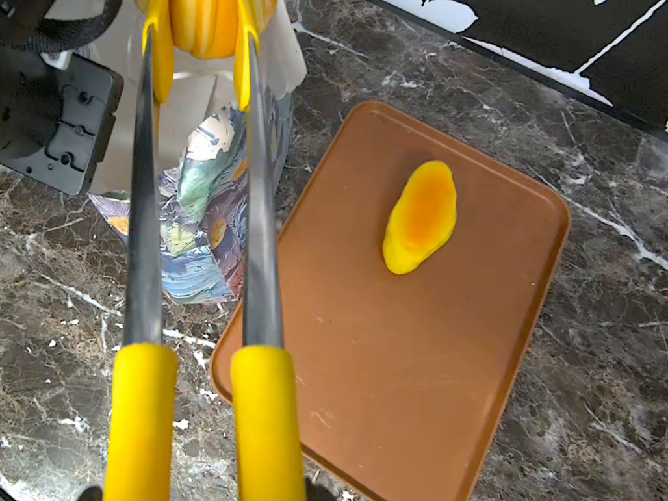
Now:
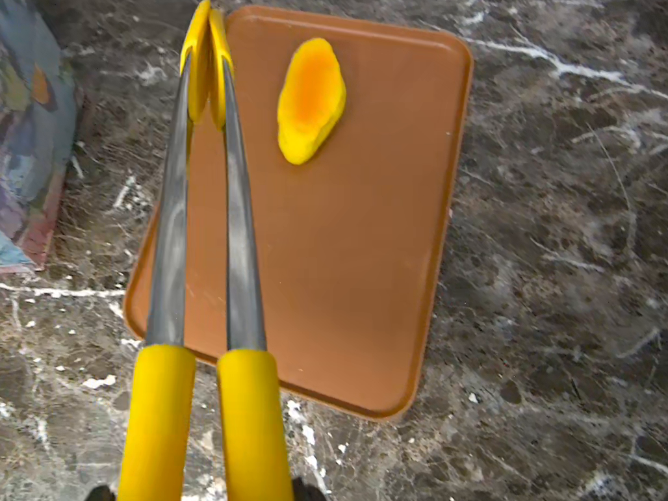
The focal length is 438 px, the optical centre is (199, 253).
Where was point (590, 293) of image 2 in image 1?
[624, 469]
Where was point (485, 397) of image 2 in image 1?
out of view
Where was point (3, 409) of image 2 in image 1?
[78, 423]
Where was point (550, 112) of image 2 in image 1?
[625, 292]
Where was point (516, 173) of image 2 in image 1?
[584, 339]
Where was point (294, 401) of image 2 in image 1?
[348, 492]
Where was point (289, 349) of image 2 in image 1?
[353, 444]
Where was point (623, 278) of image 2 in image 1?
[655, 464]
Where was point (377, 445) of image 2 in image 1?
out of view
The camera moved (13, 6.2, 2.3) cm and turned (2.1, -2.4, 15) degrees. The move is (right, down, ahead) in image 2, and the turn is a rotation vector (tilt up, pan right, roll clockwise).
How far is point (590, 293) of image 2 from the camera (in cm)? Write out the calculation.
In image 1: (624, 469)
Lens distortion: small, but non-square pixels can throw off triangulation
Estimated depth ≈ 37.6 cm
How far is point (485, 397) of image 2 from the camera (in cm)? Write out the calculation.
In image 1: out of view, so can't triangulate
Estimated depth ≈ 36.4 cm
